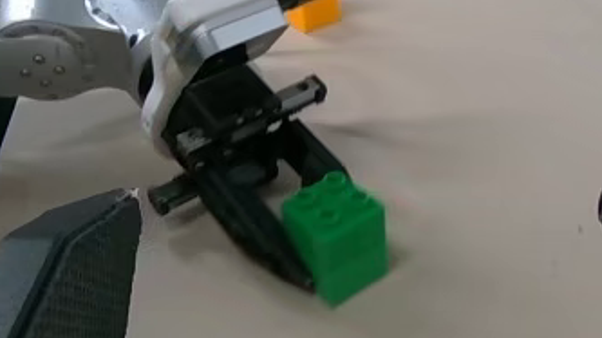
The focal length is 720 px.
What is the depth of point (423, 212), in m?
0.345
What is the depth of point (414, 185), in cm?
36.3
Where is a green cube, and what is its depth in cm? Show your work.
Pixel: (335, 223)
Edges: (316, 182), (368, 286)
Size in the image = sqrt((368 - 316)^2 + (286 - 182)^2) = 116 px
Real size: about 5.0 cm
Distance from the camera = focal length * real size / size in the image = 720 * 5.0 / 116 = 31.0 cm
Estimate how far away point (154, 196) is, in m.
0.347
